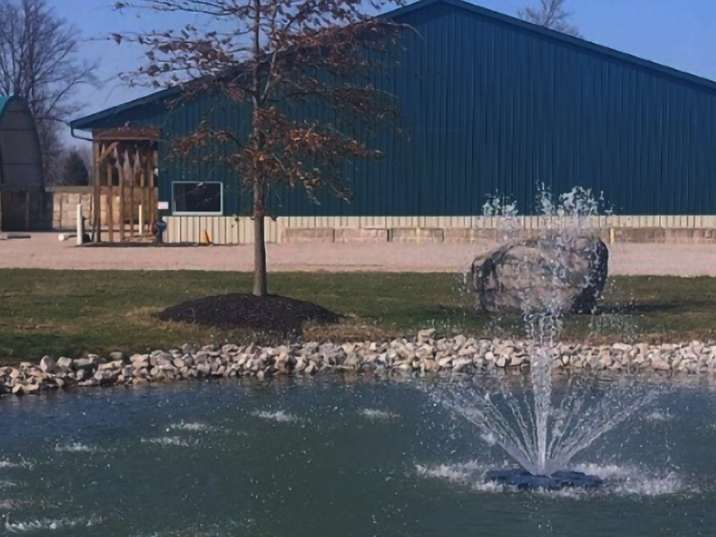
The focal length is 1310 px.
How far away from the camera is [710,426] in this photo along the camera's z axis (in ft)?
36.4

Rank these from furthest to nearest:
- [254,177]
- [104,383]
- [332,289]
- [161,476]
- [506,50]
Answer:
1. [506,50]
2. [332,289]
3. [254,177]
4. [104,383]
5. [161,476]

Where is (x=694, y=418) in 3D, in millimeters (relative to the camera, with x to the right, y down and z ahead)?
(2927, 1309, 11436)

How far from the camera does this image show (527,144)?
37.9m

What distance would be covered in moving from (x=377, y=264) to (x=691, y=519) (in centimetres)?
1861

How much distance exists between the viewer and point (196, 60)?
15.9m

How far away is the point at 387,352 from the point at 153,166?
24.4 meters

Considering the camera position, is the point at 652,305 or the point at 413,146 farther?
the point at 413,146

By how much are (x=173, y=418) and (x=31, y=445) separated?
1.49m

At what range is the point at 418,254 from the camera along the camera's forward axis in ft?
99.1

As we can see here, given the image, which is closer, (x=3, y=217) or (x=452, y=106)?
(x=452, y=106)

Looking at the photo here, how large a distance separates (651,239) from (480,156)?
5.86 m

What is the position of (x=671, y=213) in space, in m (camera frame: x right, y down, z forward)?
(9.08, -1.59, 38.08)

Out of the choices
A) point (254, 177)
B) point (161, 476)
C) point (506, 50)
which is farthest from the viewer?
point (506, 50)

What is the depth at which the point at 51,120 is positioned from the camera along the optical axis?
3038 inches

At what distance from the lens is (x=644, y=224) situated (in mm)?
37978

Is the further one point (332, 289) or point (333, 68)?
point (332, 289)

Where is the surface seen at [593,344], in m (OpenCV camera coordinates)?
(2.70, 0.87, 15.04)

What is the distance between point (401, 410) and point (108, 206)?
82.4 ft

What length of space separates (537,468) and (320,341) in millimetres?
6115

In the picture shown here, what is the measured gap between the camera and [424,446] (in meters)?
10.3

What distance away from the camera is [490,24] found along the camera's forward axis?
37.7 m

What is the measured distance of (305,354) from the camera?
46.4 feet
